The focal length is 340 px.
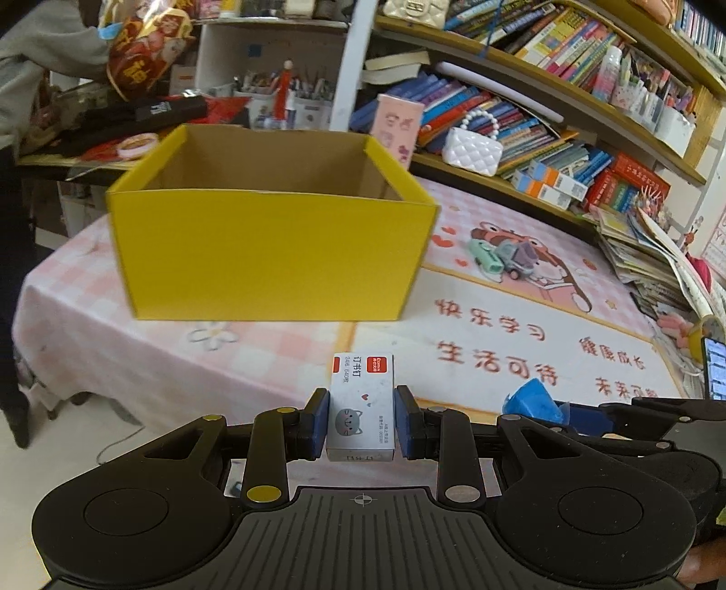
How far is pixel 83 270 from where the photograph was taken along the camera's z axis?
0.883 ft

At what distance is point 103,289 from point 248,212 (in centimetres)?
19.2

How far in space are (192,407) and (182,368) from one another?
0.173ft

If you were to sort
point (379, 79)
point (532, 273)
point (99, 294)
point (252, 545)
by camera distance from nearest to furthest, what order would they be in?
point (252, 545) → point (99, 294) → point (532, 273) → point (379, 79)

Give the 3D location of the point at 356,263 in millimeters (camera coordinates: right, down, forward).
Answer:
(-7, -37, 258)

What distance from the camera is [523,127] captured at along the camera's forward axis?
64.0 cm

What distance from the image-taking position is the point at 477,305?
369mm

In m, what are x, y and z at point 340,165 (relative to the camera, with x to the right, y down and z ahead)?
(-0.032, -0.184, 0.396)

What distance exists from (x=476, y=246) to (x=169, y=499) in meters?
0.47

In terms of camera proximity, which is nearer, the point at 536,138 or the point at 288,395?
the point at 288,395

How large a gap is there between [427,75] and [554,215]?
0.45 meters

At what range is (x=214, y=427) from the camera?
86 mm

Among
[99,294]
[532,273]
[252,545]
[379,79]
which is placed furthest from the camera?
[379,79]

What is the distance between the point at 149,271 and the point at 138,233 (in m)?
0.03

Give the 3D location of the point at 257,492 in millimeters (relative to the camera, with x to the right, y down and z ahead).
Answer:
(-22, 37, 60)

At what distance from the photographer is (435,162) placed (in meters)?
0.68

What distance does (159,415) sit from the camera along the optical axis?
0.30m

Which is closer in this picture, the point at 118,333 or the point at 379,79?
the point at 118,333

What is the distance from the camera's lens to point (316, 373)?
25.4 cm

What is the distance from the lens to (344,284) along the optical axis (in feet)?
0.89

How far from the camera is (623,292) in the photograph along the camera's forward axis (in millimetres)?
531

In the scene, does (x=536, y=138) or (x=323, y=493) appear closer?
(x=323, y=493)

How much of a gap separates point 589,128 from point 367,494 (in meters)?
0.99
